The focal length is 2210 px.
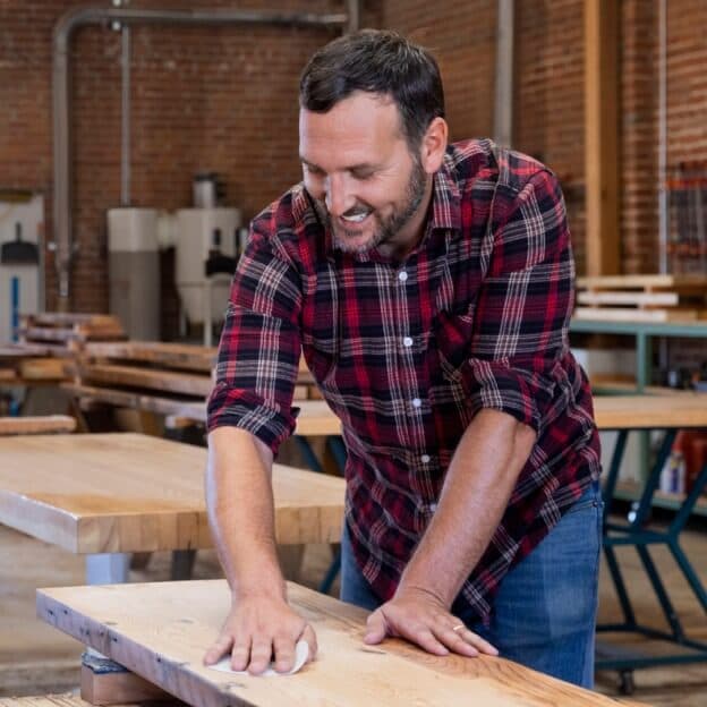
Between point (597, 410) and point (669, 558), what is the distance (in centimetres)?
359

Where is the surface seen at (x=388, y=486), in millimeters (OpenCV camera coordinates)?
(53, 203, 3367)

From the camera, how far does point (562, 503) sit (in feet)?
10.6

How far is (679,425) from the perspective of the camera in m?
7.40

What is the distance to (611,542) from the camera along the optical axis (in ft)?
24.4

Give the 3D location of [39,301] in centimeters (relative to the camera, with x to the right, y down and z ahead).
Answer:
(-249, -41, 1751)

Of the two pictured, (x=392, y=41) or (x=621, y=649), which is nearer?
(x=392, y=41)

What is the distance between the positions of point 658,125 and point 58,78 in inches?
230

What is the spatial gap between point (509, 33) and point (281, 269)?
11929mm

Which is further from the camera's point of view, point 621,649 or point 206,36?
point 206,36

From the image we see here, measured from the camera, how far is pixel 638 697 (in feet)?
23.1

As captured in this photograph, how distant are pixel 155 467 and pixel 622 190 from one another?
8438mm

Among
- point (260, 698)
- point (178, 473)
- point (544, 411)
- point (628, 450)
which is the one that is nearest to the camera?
point (260, 698)

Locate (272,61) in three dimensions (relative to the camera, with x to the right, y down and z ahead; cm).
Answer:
(-66, -238, 1804)

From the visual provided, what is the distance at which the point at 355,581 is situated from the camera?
3.53 meters

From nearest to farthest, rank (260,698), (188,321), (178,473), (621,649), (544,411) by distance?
(260,698)
(544,411)
(178,473)
(621,649)
(188,321)

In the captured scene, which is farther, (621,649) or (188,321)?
(188,321)

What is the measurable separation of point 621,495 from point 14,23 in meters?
7.22

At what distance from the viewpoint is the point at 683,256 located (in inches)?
510

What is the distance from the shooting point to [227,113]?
18.1 m

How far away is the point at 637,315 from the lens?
12361 millimetres

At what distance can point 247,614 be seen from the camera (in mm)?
2844

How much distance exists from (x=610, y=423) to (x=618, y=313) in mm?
5415
